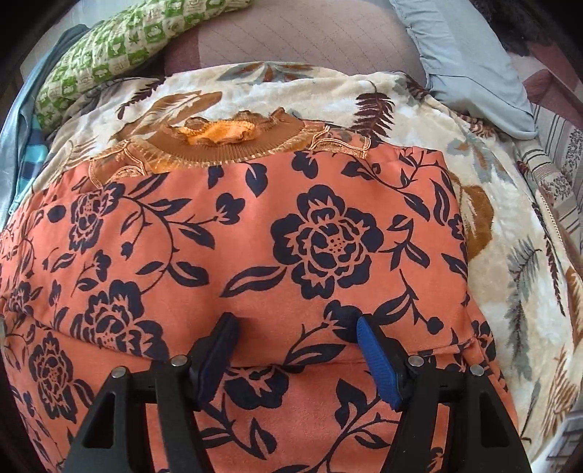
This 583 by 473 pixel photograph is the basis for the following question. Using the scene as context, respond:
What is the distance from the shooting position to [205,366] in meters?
0.07

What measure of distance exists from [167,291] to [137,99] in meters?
0.37

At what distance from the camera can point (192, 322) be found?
11.0cm

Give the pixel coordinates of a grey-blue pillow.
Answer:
[469, 55]

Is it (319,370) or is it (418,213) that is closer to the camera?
(319,370)

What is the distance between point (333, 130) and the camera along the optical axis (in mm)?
196

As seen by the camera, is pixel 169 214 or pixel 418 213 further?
pixel 418 213

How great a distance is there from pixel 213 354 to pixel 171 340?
0.04 m

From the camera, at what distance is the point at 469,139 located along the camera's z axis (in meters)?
0.24

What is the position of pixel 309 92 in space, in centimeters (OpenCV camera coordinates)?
(1.9, -22.4, 24.5)

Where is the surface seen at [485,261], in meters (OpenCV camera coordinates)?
(0.187, 0.005, 0.162)

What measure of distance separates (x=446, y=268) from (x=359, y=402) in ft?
0.35

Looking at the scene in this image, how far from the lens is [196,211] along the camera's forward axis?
0.459ft

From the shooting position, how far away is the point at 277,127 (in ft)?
0.63

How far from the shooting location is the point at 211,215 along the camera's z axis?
5.53 inches

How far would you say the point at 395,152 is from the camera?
7.79 inches

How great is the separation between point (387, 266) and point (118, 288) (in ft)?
0.58

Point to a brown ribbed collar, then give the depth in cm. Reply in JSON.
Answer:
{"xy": [233, 145], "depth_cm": 17.7}

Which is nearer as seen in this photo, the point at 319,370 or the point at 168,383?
the point at 168,383
